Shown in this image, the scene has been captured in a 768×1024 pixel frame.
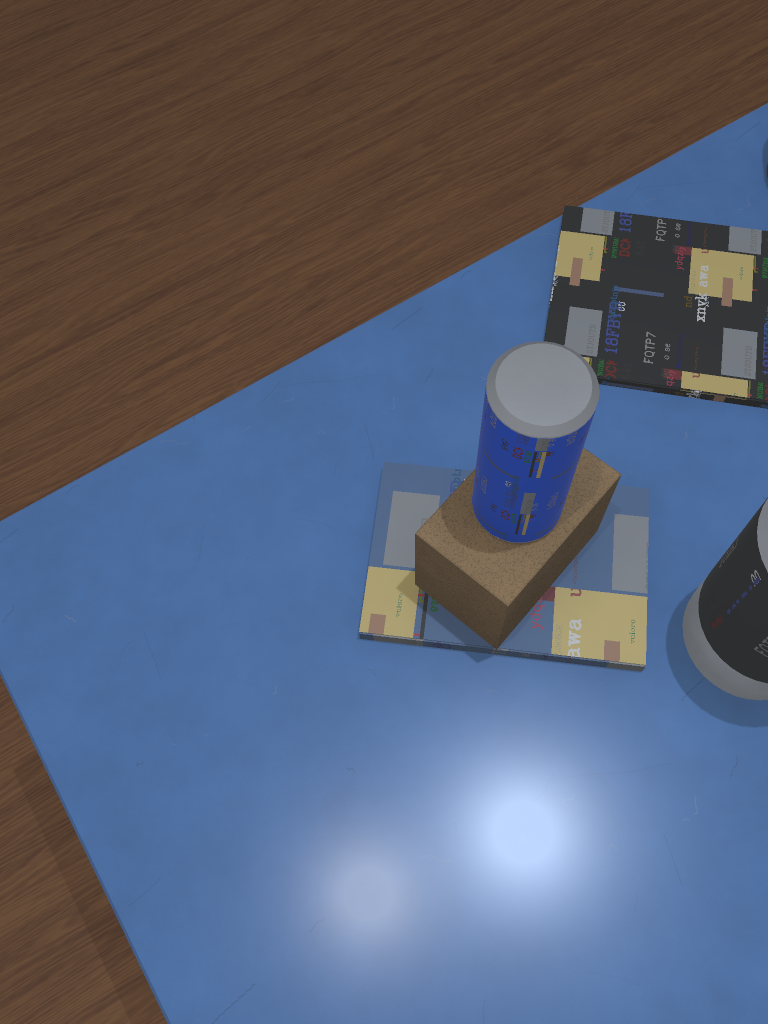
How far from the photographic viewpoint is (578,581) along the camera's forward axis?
2.125 feet

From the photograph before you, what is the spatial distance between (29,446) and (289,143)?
810 millimetres

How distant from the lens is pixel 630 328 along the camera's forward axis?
2.406 ft

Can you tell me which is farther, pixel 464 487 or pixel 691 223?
pixel 691 223

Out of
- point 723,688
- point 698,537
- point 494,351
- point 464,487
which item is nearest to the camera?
point 464,487

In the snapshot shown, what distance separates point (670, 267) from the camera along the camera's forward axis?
0.755 m

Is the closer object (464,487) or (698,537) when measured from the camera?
(464,487)

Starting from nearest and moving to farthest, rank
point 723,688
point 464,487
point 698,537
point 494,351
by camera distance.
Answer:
point 464,487, point 723,688, point 698,537, point 494,351

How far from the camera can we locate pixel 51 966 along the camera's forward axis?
1.352 meters

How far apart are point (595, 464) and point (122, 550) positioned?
329 millimetres

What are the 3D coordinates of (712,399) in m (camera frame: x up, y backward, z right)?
(0.083, -0.714, 0.241)

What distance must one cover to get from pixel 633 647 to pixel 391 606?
15.9 centimetres

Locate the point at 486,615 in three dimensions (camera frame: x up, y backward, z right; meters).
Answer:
(-0.063, -0.591, 0.062)

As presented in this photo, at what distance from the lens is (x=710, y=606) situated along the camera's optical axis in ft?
1.915

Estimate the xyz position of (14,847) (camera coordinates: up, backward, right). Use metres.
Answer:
(-0.490, -1.419, -0.539)

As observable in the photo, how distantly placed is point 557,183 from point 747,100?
45.1 centimetres

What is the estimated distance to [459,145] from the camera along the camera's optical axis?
6.406 ft

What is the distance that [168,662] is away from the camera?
64.6 centimetres

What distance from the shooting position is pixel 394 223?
6.153ft

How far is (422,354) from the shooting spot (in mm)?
740

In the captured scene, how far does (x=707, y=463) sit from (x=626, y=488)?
0.069 metres

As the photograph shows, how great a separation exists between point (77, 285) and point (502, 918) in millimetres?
1568
